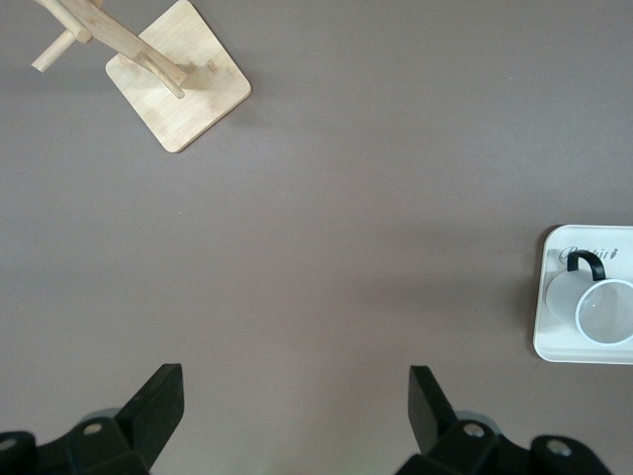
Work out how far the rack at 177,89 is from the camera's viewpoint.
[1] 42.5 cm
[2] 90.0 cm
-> [1]
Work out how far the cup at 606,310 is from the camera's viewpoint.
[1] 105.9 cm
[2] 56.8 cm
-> [2]
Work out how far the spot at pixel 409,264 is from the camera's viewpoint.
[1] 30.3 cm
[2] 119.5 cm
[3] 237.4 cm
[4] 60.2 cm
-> [4]
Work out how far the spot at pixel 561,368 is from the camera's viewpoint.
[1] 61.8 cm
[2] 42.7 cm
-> [1]
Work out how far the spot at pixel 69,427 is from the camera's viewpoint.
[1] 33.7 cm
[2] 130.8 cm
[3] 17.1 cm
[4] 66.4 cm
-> [4]
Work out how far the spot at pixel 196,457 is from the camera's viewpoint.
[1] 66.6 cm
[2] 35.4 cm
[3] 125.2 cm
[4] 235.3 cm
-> [1]
